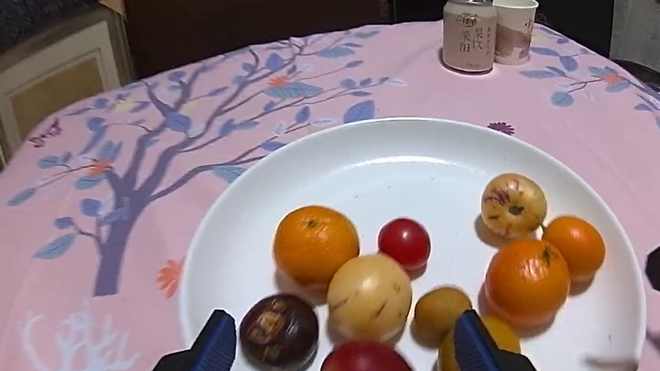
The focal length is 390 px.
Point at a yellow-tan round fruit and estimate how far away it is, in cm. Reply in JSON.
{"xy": [368, 292], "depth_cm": 17.4}
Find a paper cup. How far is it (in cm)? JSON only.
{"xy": [516, 11], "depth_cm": 38.8}
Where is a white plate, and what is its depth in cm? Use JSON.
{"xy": [375, 172], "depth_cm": 28.3}
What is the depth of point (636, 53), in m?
1.207
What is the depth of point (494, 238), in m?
0.236
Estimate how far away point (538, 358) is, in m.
0.174
